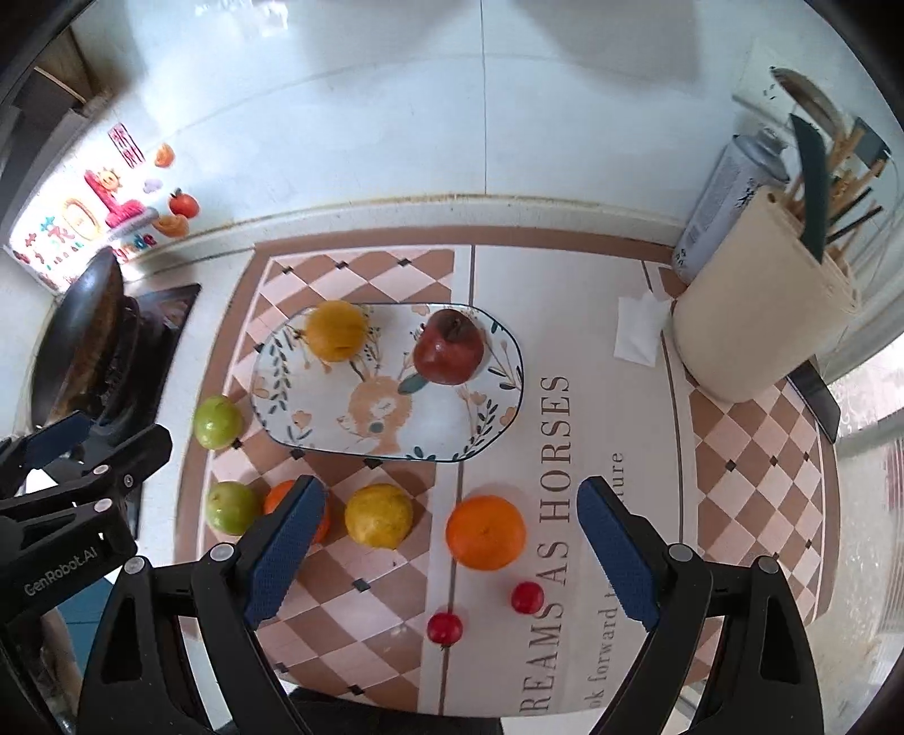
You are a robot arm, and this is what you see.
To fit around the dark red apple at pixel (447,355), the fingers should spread 2.3 in.
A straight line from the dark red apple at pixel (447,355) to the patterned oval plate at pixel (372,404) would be 3.8 in long.
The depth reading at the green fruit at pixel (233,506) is 10.3 in.
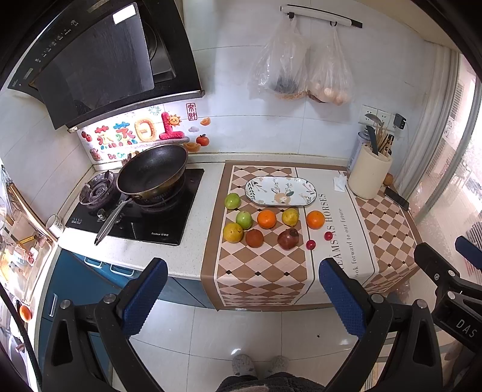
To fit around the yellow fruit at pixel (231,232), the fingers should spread 2.4 in.
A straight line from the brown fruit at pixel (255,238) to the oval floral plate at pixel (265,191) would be 9.4 in long.
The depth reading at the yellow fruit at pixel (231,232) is 21.5 in.
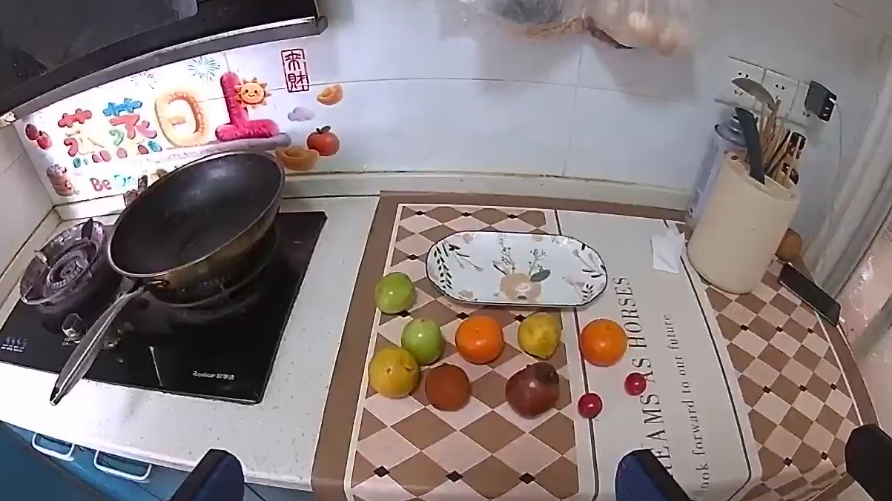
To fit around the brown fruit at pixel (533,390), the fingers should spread 2.5 in.
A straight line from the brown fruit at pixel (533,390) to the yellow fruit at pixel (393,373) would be 6.5 in long.
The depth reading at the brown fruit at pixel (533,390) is 19.9 in.
